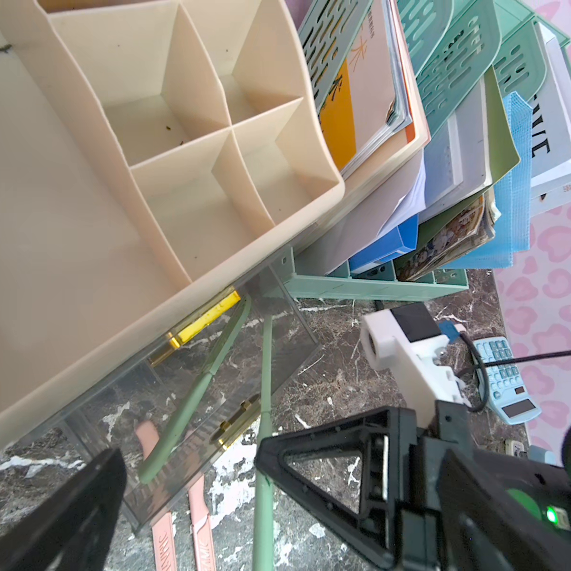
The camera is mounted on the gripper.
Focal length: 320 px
the beige organizer at 60,195 horizontal side vs hand - Left.
gripper advance needed to reach the beige organizer at 60,195 - 8.2 centimeters.
required vertical TCP shift to the beige organizer at 60,195, wrist frame - Up 5.7 centimeters.
